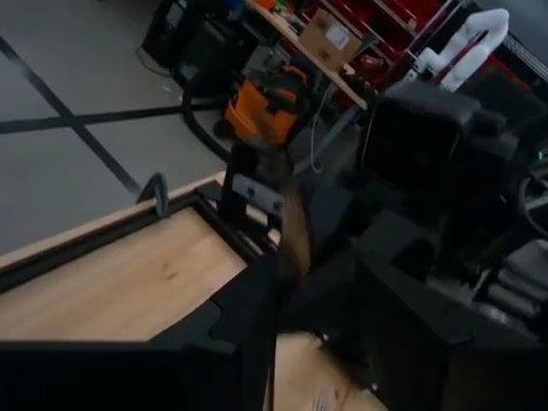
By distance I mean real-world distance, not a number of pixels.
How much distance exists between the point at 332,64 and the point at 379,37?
4.907 feet

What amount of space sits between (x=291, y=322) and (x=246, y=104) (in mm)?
2571

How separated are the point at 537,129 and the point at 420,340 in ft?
0.636

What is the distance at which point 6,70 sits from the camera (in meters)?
1.875

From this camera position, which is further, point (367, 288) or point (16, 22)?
point (16, 22)

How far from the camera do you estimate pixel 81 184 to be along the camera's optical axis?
1.651m

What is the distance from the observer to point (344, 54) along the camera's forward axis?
2.471 meters

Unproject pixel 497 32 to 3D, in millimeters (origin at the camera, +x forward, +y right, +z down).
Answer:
(1931, 1199, -929)

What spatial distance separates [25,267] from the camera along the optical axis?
0.406 meters

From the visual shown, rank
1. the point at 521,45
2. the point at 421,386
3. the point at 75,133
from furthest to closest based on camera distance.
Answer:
the point at 521,45, the point at 75,133, the point at 421,386

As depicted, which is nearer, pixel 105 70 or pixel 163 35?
pixel 105 70

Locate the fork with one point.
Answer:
(291, 228)

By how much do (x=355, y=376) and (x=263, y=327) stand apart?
57.7 cm

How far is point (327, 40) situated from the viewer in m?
2.490

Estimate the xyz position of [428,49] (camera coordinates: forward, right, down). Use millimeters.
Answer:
(2202, 938, -945)

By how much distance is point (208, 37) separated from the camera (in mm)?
2622

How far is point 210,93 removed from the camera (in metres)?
2.881

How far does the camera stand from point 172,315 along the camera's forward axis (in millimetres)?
479
